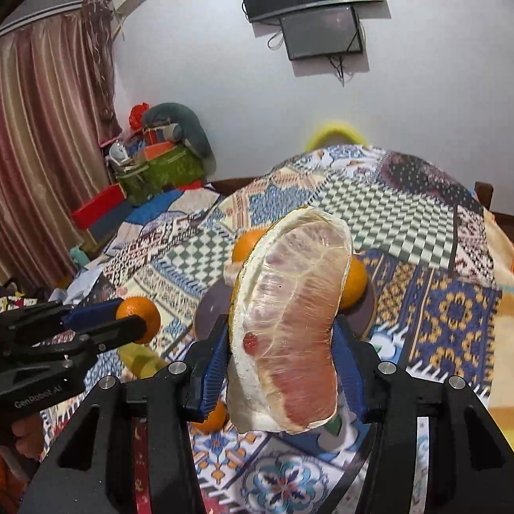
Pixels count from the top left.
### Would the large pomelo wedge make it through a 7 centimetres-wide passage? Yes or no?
yes

